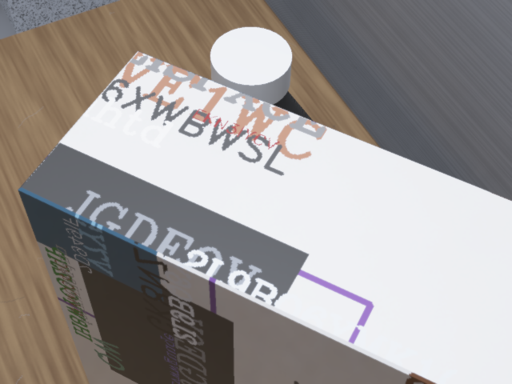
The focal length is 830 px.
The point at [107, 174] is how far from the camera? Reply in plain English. Looks like 239 millimeters.
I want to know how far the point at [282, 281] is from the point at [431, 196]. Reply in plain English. The distance is about 52 millimeters.
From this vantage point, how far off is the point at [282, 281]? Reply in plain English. The camera is 220 millimeters from the point at [282, 281].
